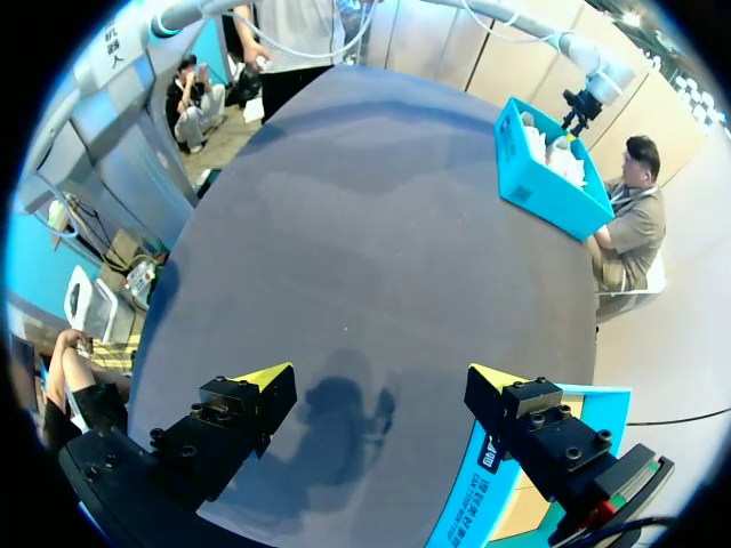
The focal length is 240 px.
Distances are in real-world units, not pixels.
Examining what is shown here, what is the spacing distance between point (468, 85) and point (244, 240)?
2.049 meters

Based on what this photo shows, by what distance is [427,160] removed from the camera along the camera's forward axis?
504 mm

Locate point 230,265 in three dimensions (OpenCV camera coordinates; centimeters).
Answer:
(-26.8, -2.7, 36.5)

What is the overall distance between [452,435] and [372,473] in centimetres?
14.0

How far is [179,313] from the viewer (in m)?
0.320

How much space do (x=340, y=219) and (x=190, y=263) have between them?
0.310m

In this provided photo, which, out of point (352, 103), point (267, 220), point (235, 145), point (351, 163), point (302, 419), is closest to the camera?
point (302, 419)

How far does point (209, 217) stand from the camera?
0.390 metres

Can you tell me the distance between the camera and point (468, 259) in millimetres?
424

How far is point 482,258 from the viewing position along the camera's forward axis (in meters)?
0.430

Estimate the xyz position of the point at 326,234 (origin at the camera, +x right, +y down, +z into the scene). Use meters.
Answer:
(-0.097, -0.080, 0.406)

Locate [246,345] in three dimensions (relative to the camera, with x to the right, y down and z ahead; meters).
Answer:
(-0.213, 0.101, 0.325)

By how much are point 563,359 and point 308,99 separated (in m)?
0.956

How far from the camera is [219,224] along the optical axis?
388 millimetres

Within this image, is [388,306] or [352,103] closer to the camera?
[388,306]

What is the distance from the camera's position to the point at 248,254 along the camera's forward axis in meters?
0.376

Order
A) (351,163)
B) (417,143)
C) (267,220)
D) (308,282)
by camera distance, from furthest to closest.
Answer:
(417,143) > (351,163) > (267,220) > (308,282)

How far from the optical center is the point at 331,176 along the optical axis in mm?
453

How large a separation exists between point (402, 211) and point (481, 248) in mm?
168

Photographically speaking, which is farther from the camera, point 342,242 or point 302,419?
point 342,242

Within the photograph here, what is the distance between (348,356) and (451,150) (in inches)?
21.11

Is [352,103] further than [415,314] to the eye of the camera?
Yes

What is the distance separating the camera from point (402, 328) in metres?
0.368
